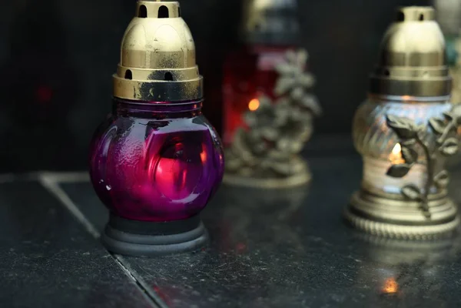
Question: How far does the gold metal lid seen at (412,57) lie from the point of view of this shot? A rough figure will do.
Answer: 0.92 metres.

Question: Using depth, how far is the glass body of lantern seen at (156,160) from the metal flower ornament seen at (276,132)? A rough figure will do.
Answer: My estimate is 0.26 metres.

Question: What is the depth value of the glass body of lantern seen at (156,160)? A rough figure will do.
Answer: Roughly 0.85 metres from the viewpoint.

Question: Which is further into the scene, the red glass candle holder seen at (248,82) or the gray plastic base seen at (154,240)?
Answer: Looks like the red glass candle holder.

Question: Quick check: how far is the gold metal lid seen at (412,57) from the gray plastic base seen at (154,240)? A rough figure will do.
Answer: Estimated: 0.25 metres.

